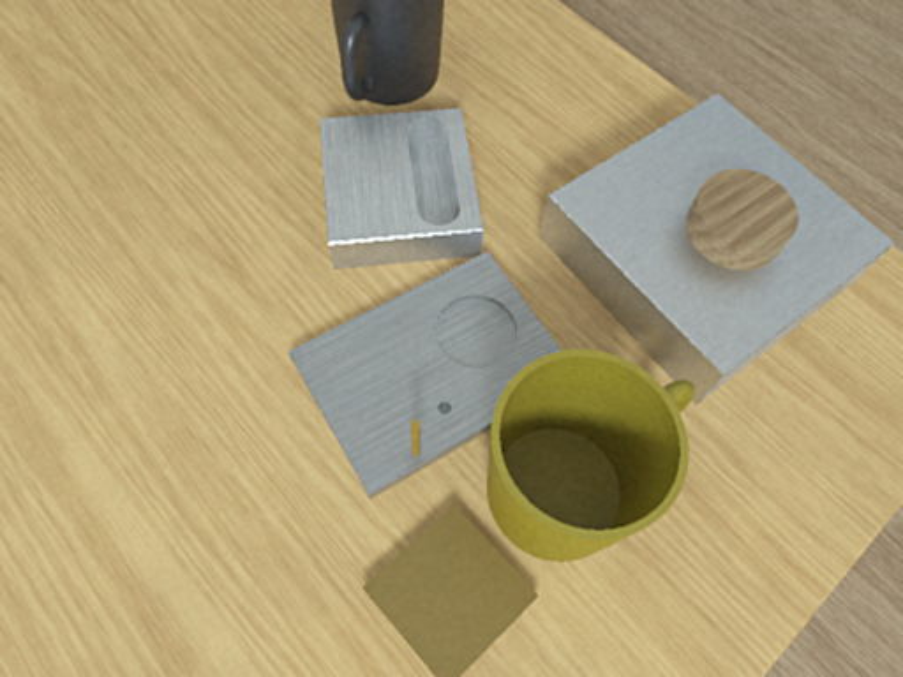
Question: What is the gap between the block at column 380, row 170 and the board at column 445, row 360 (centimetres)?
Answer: 0.4

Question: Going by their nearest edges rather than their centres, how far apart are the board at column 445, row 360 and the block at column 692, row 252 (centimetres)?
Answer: 3.7

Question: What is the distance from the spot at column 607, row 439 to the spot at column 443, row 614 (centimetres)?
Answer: 11.9

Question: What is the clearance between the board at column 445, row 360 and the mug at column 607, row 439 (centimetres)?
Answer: 0.9

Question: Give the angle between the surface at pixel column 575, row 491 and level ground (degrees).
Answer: 0

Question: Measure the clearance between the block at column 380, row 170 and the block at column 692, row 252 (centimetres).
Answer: 3.8

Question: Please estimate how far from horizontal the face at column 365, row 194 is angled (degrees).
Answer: 0

